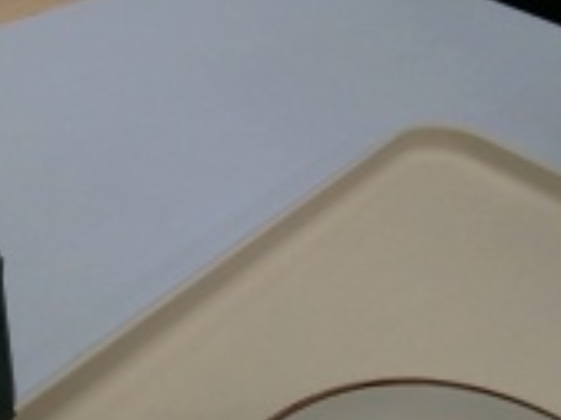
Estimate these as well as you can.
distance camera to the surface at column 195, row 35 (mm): 433
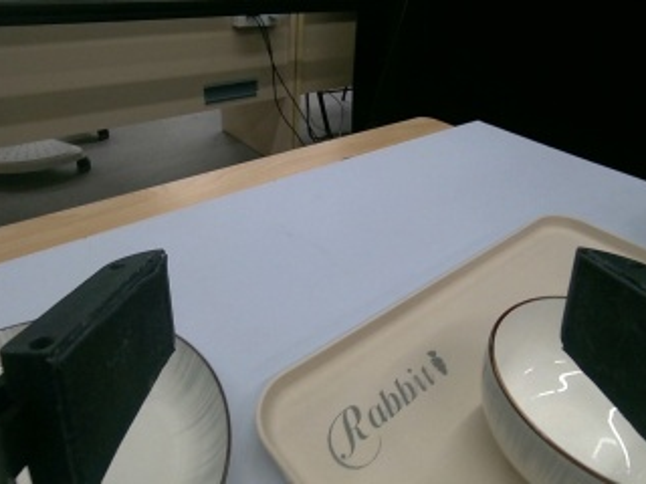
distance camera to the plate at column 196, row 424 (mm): 222
